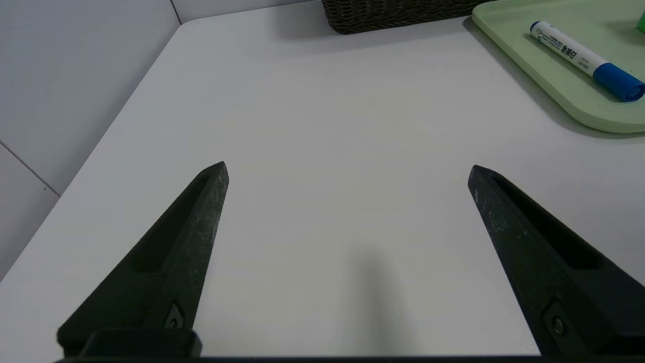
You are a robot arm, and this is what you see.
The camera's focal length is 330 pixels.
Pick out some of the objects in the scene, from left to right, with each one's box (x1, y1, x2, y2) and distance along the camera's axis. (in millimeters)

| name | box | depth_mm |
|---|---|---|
| light green tray | [473, 0, 645, 133] | 344 |
| blue and white marker | [530, 21, 645, 102] | 253 |

